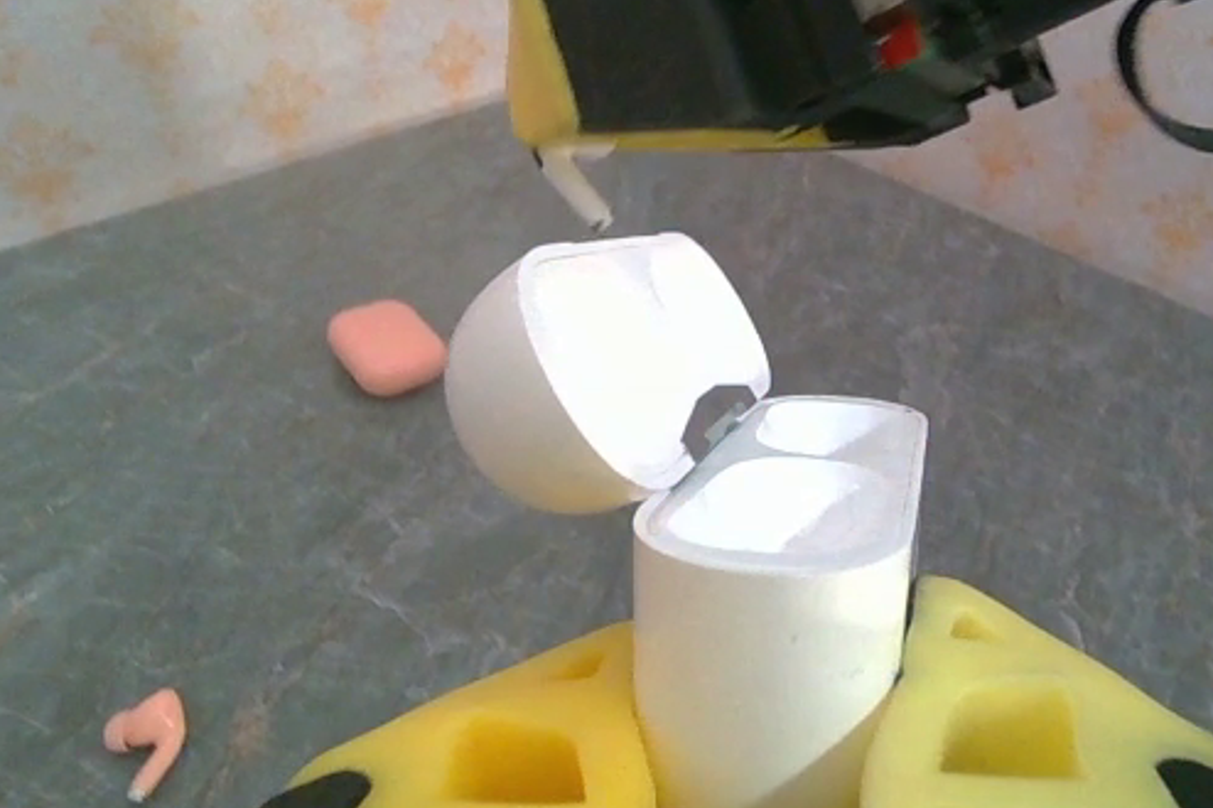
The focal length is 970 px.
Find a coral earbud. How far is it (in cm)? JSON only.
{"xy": [143, 740], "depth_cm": 30.3}
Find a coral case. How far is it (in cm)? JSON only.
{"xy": [389, 347], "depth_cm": 46.2}
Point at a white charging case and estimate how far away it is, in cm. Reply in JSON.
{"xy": [759, 617], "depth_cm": 6.4}
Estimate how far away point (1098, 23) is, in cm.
66.0
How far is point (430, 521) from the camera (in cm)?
40.1
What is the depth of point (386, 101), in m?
0.694
